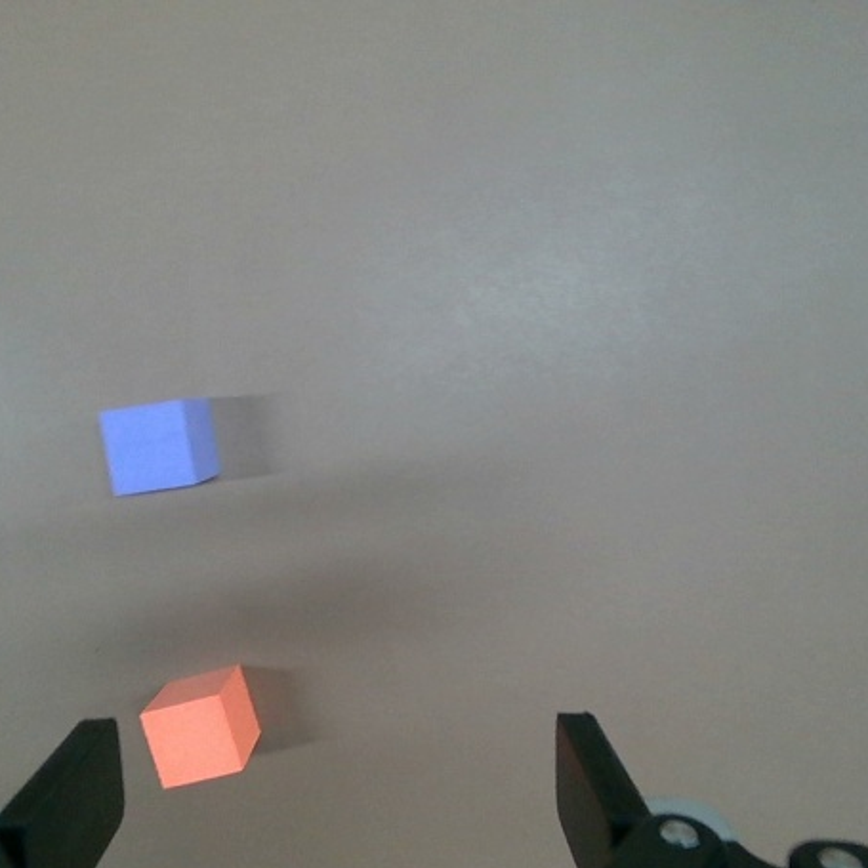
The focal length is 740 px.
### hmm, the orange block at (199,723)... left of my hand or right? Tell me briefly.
Aligning the TCP with the orange block at (199,723) requires a shift to the left.

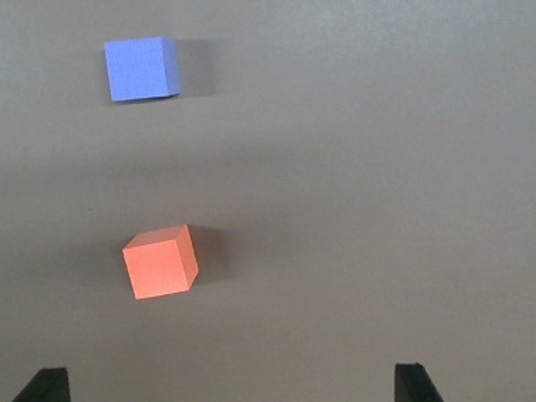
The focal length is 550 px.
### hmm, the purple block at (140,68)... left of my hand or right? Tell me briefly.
Aligning the TCP with the purple block at (140,68) requires a shift to the left.

